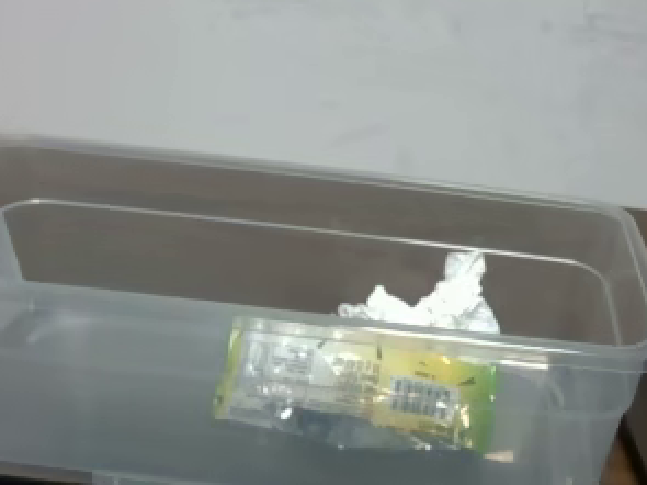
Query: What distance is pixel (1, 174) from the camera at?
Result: 39.0 centimeters
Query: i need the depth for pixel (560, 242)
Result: 34.4 centimeters
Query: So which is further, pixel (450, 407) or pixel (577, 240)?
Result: pixel (577, 240)
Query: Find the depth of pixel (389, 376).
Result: 25.3 centimeters
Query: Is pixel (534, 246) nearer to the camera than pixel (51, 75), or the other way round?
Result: pixel (534, 246)
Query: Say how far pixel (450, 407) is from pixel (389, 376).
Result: 2.6 centimeters
